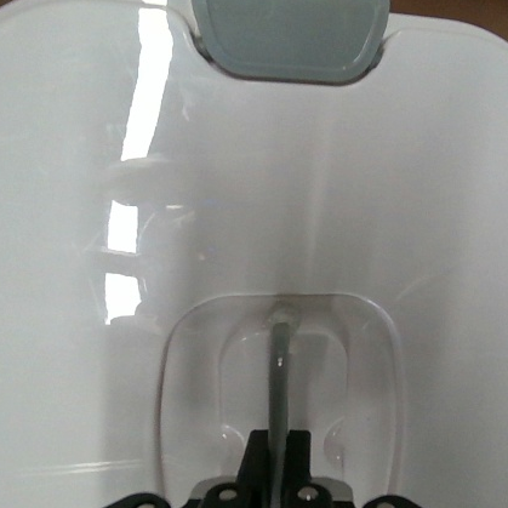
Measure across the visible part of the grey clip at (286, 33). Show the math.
Real span ~ 6.0 cm
Edges: (195, 28), (382, 40)
Apparent span = sqrt((382 - 195)**2 + (40 - 28)**2) = 187 px
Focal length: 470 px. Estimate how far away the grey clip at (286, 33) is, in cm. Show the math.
Depth = focal length * real span / apparent span = 470 * 6.0 / 187 = 15.1 cm
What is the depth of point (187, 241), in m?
0.171
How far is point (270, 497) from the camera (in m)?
0.137
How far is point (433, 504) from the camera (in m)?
0.197
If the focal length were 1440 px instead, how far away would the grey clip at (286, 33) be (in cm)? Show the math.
Depth = focal length * real span / apparent span = 1440 * 6.0 / 187 = 46.2 cm
